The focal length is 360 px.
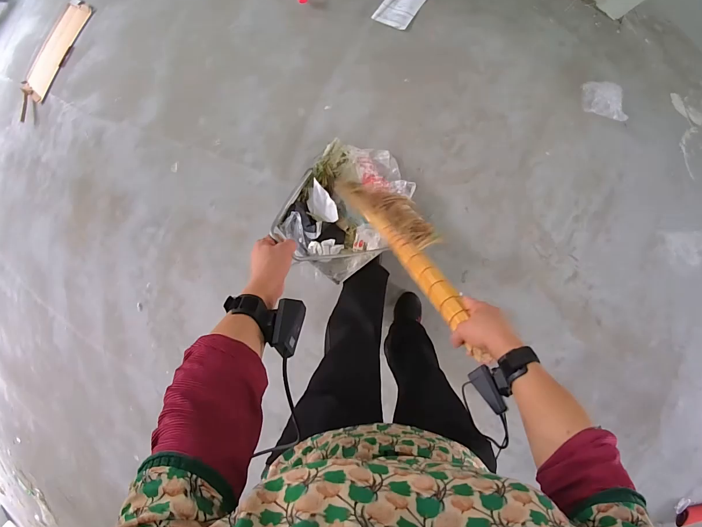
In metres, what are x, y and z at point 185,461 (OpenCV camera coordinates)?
(-0.128, 0.141, 0.214)

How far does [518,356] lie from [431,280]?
26.1 cm

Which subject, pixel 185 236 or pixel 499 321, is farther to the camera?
pixel 185 236

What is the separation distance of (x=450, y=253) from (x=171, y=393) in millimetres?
974

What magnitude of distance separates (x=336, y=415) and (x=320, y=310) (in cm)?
56.3

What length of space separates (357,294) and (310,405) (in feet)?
1.398

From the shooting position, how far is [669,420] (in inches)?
41.51

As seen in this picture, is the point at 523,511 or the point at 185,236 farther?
the point at 185,236

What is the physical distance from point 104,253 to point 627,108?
218.9 cm

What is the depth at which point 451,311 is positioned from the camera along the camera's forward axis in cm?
54.7

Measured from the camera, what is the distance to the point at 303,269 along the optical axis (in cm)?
98.0

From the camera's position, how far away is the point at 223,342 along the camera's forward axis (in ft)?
1.148

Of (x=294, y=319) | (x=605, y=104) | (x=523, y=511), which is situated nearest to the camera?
(x=523, y=511)

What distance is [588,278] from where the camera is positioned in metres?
1.070

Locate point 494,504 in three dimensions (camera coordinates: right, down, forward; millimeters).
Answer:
(93, 163, 187)

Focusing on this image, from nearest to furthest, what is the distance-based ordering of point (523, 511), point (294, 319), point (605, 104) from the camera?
point (523, 511) → point (294, 319) → point (605, 104)

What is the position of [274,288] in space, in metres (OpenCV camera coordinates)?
(-0.103, 0.032, 0.473)

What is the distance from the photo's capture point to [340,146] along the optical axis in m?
1.022

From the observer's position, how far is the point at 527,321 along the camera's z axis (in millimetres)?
1123

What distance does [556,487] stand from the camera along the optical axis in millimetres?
258

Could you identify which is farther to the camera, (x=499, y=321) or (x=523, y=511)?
(x=499, y=321)

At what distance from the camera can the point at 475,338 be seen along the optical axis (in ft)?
1.474

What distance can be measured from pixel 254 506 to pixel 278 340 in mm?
234
